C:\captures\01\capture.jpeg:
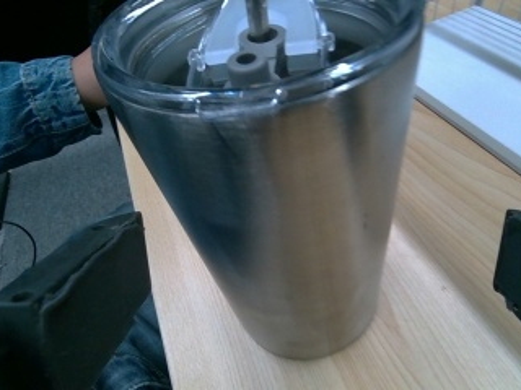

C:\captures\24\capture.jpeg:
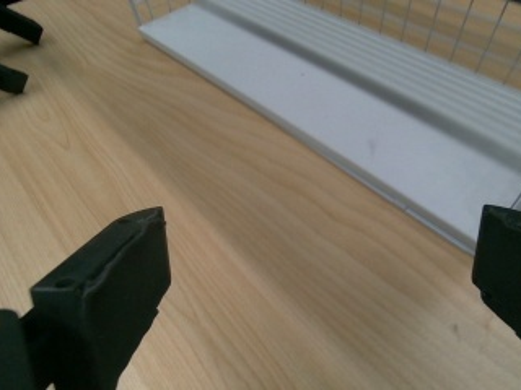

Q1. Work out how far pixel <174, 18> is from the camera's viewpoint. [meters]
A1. Roughly 0.397 m.

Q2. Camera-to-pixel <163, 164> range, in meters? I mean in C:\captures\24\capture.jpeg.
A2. 0.283 m or so.

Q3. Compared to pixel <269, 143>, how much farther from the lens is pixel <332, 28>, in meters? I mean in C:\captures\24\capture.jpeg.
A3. Around 0.070 m, I think.

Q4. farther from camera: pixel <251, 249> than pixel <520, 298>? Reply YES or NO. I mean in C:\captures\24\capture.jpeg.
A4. YES

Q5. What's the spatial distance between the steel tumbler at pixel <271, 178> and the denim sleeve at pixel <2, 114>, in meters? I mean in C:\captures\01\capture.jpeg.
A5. Roughly 0.357 m in a straight line.

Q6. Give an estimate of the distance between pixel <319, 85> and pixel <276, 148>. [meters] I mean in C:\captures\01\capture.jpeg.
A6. 0.016 m

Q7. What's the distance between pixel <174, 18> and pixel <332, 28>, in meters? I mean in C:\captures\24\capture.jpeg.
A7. Around 0.174 m, point to point.

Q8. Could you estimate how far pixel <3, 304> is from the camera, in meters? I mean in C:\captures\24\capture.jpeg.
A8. The camera is 0.226 m from pixel <3, 304>.

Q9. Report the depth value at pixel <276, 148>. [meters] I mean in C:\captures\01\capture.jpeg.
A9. Looks like 0.078 m.

